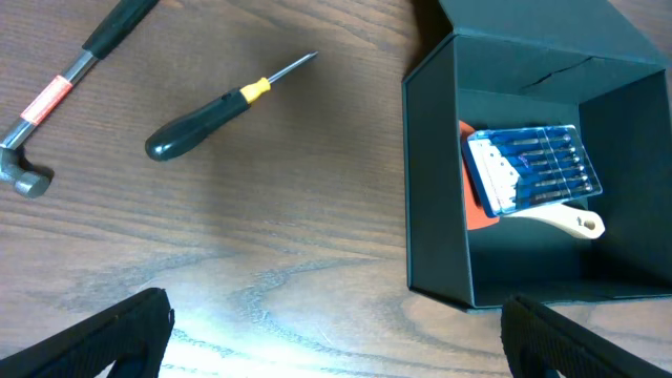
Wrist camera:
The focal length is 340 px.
[request] Estimate the camera's range to the hammer. (in cm) Just the number.
[reply] 21.3
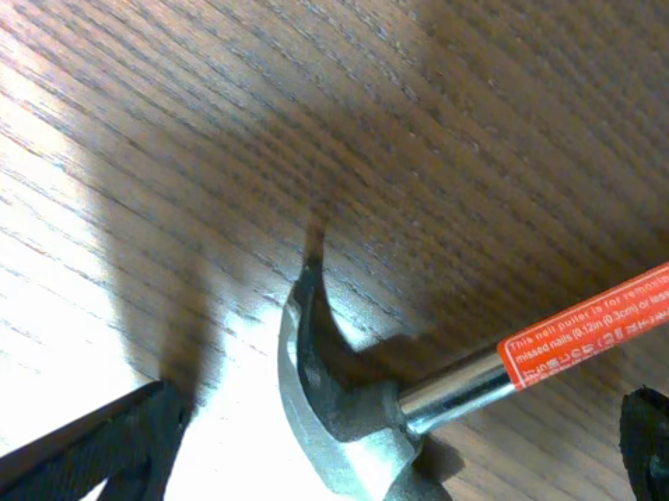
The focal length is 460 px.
[request] Estimate the camera's range to the hammer. (in cm) Just the number.
[reply] 8.5
